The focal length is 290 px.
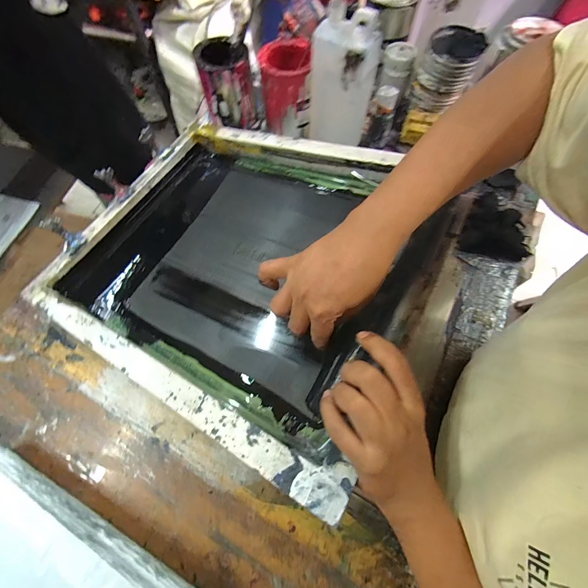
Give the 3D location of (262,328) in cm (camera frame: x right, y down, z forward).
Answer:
(-4.2, 4.6, 38.2)

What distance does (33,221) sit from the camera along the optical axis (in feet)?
3.297

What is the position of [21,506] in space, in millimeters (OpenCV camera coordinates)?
(-315, 245, 330)

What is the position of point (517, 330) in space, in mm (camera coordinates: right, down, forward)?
(230, 38, 296)

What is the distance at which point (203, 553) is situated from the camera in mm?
356

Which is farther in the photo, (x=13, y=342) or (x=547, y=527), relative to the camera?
(x=13, y=342)

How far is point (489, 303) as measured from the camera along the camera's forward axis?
482 millimetres

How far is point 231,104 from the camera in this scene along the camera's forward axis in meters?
0.589

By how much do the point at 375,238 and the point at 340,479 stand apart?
215 mm

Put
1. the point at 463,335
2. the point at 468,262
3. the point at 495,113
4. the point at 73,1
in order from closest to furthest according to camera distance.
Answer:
the point at 495,113
the point at 463,335
the point at 468,262
the point at 73,1

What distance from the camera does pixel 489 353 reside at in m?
0.327

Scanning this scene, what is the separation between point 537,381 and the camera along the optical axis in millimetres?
245

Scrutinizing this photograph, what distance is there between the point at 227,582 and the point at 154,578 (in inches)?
3.44

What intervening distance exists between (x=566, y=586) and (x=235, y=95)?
2.466ft

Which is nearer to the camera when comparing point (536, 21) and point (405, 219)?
point (405, 219)

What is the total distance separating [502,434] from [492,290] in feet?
0.996

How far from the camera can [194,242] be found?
481 millimetres

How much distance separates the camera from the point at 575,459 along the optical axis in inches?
7.80

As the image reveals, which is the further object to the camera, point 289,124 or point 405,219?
point 289,124

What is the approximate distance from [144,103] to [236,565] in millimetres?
2038

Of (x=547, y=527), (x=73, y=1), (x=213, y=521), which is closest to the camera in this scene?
(x=547, y=527)

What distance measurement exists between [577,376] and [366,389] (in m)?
0.155

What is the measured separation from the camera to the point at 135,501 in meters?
0.382
